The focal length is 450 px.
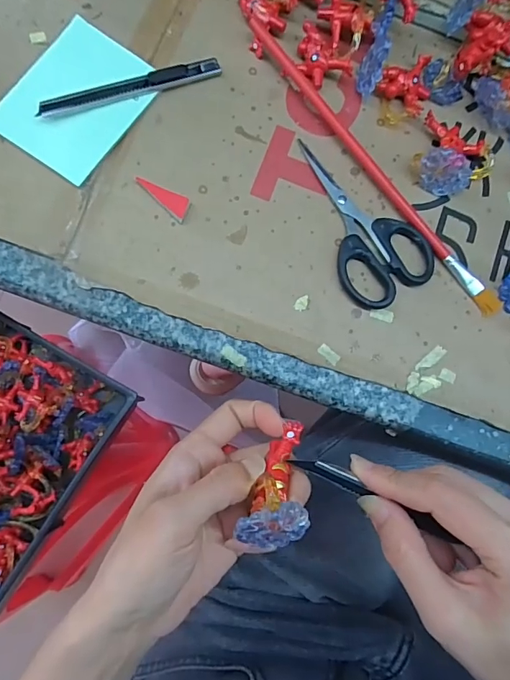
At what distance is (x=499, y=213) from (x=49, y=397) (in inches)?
17.78

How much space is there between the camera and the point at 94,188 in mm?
298

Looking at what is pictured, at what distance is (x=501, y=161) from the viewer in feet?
1.102

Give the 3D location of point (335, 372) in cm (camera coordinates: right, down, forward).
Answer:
(5.4, 2.2, 29.8)

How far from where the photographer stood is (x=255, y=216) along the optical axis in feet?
1.005

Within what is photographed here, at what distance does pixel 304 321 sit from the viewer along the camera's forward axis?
0.973 ft

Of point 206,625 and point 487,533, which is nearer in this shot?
point 487,533

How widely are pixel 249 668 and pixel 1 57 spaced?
1.503ft

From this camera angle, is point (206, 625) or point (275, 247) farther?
point (206, 625)

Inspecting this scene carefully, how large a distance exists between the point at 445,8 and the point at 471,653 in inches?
16.15

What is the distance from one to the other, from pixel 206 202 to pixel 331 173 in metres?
0.092

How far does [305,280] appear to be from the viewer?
0.302 metres

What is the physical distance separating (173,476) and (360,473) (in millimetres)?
92

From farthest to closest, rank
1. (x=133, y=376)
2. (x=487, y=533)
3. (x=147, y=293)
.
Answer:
(x=133, y=376)
(x=147, y=293)
(x=487, y=533)

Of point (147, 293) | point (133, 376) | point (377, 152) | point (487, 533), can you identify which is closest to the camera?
point (487, 533)

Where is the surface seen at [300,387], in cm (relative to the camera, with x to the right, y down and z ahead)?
(3.0, 3.2, 29.6)

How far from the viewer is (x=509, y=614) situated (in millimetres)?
181

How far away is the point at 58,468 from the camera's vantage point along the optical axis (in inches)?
18.79

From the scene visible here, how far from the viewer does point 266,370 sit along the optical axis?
0.295 m

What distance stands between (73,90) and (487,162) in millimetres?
292

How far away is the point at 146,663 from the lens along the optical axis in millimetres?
351

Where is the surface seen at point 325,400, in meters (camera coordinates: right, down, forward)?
(0.047, 0.040, 0.297)

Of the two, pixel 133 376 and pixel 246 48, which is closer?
pixel 246 48
